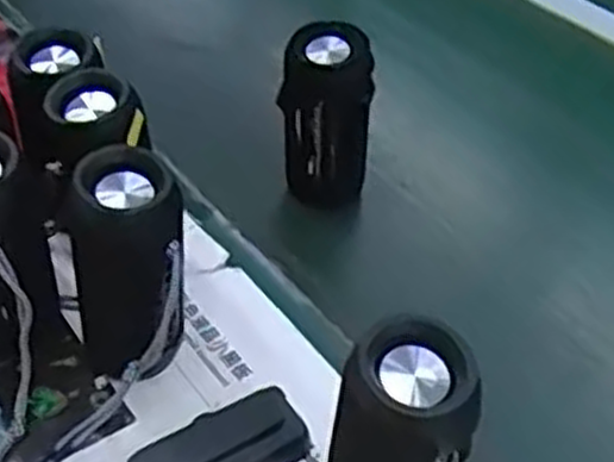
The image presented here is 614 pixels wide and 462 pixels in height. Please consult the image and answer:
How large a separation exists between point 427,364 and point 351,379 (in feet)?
0.124

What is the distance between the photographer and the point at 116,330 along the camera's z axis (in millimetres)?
589

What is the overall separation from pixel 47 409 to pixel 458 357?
11.50 inches

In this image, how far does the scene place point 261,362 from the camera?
62.7 centimetres

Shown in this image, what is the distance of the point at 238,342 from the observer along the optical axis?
0.638m

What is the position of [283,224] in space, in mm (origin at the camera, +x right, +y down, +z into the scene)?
(-20, -6, 775)

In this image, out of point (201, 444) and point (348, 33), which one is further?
point (348, 33)

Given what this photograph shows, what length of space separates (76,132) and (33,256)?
83mm

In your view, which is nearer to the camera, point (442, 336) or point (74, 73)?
point (442, 336)

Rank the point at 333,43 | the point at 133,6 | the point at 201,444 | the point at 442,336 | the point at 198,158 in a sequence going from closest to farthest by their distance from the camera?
the point at 442,336 → the point at 201,444 → the point at 333,43 → the point at 133,6 → the point at 198,158

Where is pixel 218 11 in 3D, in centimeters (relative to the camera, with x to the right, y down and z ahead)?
(-12.1, -30.0, 124.5)

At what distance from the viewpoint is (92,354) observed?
0.609m

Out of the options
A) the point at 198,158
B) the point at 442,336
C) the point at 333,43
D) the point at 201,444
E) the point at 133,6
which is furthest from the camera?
the point at 198,158

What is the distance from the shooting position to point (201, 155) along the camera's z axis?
1384 millimetres

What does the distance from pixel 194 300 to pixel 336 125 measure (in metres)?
0.173

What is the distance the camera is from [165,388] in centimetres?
60.4

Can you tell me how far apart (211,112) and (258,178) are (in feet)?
0.517

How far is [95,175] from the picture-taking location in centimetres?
53.0

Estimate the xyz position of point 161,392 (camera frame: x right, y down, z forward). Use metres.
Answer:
(-0.095, 0.104, 0.600)

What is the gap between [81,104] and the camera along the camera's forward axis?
59.3 centimetres

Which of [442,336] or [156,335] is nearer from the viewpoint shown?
[442,336]

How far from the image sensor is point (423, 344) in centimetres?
43.9

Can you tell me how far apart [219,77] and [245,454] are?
0.852m
